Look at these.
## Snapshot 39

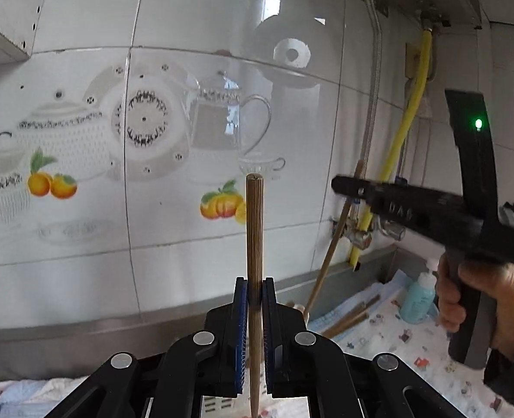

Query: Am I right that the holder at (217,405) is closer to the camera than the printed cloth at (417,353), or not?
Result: Yes
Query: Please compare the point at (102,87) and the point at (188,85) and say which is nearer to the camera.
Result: The point at (102,87)
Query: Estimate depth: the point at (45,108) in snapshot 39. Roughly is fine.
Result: 209 mm
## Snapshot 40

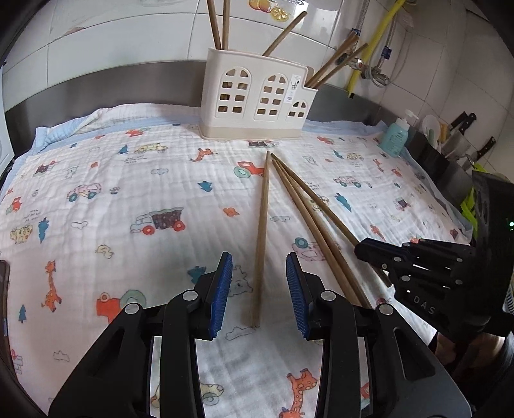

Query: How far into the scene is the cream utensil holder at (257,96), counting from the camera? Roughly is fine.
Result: 263 mm
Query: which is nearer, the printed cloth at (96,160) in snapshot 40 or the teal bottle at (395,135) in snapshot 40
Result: The printed cloth
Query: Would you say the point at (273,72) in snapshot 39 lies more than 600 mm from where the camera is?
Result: No
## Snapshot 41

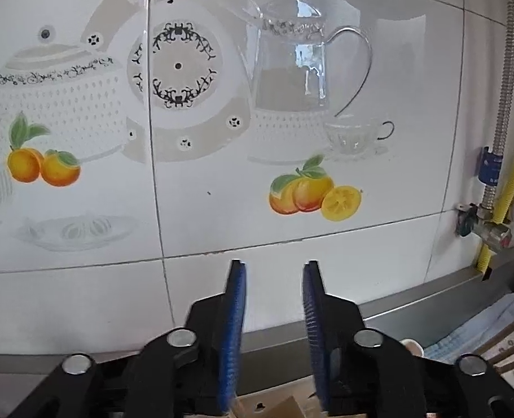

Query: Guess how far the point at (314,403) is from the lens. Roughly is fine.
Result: 294 mm
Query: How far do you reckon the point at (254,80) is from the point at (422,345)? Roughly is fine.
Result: 441 mm
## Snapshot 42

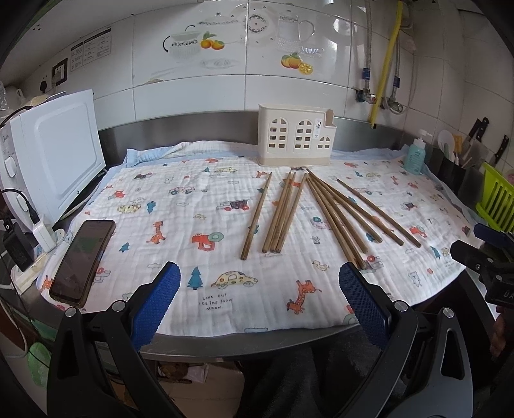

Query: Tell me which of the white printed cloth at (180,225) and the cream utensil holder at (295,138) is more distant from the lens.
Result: The cream utensil holder
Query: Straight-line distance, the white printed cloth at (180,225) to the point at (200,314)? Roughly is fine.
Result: 148 mm
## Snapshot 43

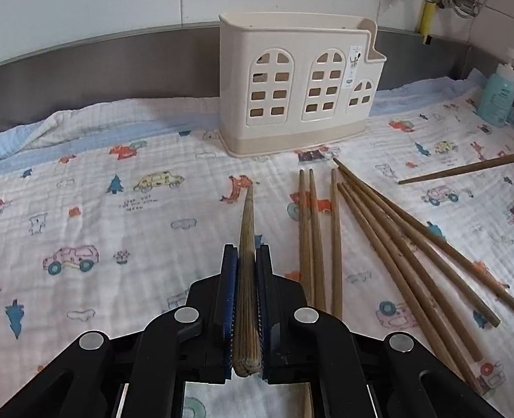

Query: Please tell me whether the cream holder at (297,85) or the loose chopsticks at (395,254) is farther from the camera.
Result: The cream holder
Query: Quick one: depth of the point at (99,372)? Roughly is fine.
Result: 57 mm
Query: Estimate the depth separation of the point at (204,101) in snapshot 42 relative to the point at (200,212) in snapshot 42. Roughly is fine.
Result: 175 mm
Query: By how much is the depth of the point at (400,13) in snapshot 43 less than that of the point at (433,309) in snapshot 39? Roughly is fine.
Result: 90 mm
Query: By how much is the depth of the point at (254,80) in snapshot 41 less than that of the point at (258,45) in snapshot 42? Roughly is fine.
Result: 143 mm
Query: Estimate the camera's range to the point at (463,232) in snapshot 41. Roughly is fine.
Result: 417 mm
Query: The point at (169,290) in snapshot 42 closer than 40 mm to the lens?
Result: No
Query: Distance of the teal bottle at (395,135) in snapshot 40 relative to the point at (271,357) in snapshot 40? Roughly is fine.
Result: 612 mm
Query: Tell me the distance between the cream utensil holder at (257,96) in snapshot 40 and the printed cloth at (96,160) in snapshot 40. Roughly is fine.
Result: 254 mm
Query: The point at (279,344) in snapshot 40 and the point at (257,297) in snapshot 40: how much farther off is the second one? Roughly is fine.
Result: 24 mm
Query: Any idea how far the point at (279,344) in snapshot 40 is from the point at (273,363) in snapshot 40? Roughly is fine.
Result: 16 mm
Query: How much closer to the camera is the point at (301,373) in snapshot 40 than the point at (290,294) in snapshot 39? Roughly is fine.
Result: 367 mm
